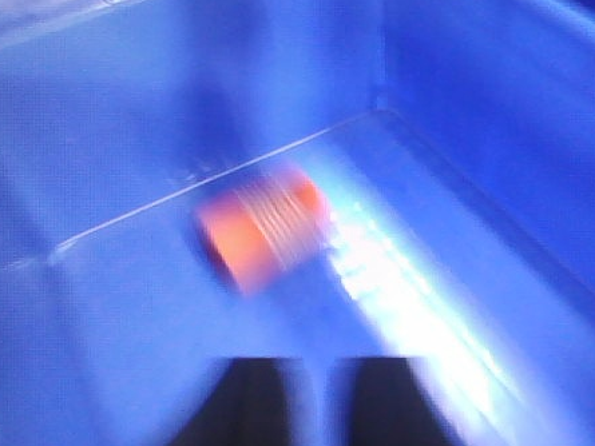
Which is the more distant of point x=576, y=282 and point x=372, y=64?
point x=372, y=64
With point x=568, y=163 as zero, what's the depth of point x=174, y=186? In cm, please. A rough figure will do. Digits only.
13
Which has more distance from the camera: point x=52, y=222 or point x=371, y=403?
point x=52, y=222
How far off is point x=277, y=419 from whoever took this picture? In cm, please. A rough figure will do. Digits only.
10
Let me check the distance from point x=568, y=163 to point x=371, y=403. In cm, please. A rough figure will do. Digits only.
30
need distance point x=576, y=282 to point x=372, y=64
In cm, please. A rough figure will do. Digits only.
22
